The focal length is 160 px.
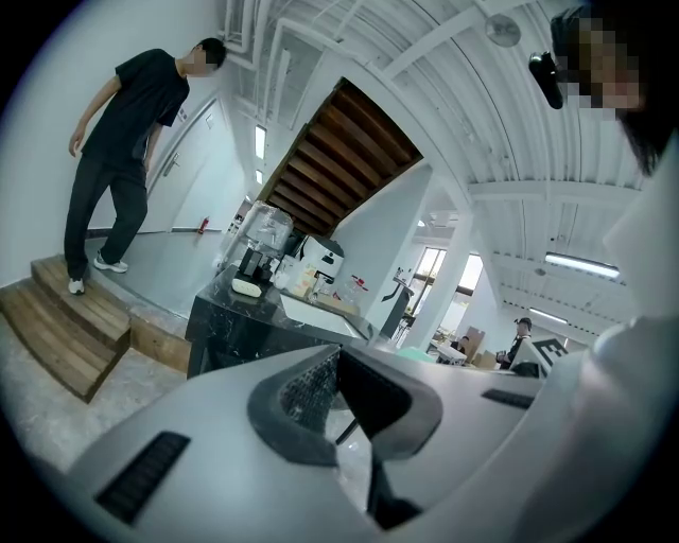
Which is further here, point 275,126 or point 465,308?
point 465,308

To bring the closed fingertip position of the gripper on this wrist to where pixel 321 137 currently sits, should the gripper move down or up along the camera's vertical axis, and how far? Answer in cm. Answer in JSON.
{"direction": "up", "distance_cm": 158.4}

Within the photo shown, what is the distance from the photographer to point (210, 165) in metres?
1.96

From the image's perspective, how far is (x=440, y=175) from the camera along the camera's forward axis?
5.029 feet

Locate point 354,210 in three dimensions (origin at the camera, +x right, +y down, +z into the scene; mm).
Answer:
(244, -945, 2459)

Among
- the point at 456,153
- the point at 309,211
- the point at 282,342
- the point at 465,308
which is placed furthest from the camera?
the point at 465,308

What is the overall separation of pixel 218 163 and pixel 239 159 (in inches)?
29.49

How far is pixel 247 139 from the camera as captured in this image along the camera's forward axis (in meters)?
2.39

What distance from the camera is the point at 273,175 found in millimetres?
2228

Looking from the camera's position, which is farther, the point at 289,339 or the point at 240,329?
the point at 289,339

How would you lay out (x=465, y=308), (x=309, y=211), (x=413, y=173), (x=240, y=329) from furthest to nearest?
(x=465, y=308), (x=309, y=211), (x=413, y=173), (x=240, y=329)

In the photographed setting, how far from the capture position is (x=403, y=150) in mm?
1551

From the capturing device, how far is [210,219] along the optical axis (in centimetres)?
305.1

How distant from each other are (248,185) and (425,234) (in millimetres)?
4952

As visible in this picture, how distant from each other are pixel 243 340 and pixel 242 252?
55.54 inches

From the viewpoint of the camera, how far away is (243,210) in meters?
4.25

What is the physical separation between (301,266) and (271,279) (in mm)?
177

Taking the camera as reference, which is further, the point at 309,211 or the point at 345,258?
the point at 309,211

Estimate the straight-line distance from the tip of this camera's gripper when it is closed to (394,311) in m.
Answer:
2.05

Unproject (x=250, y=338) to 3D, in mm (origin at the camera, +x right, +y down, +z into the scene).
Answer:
(-254, 199, 405)

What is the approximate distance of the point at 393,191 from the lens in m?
1.93

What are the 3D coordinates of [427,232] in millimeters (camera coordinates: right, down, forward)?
(2258, -953, 3783)

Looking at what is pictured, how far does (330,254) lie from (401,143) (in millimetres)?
1583

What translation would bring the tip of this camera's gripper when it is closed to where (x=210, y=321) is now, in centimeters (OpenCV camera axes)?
(-35.2, 8.7, 23.8)

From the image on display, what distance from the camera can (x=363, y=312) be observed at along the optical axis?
152.5 cm

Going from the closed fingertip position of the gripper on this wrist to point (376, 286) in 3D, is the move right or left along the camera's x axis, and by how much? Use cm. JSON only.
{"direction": "right", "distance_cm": 35.1}

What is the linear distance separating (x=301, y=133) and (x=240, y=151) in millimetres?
1909
